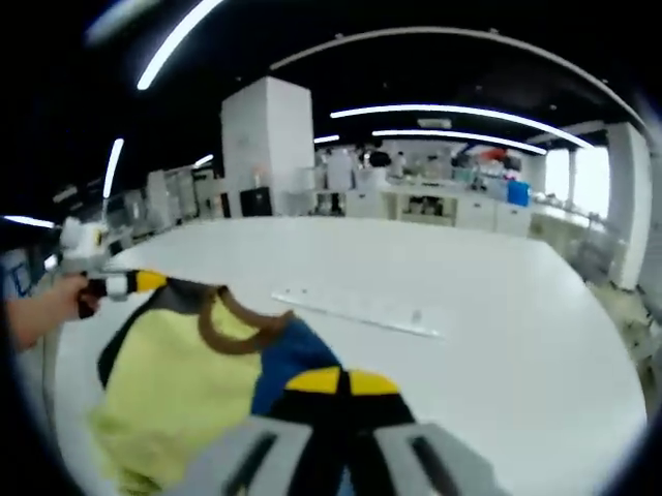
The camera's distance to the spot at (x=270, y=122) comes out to 230.4 cm.
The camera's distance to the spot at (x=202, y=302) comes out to 22.8 cm.
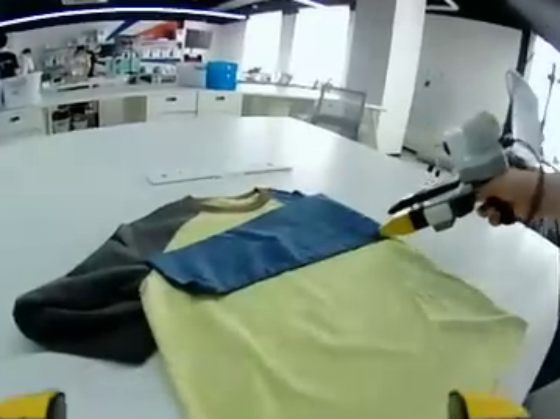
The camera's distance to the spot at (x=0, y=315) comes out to 22.1 cm.
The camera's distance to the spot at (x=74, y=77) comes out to 460.0 cm.
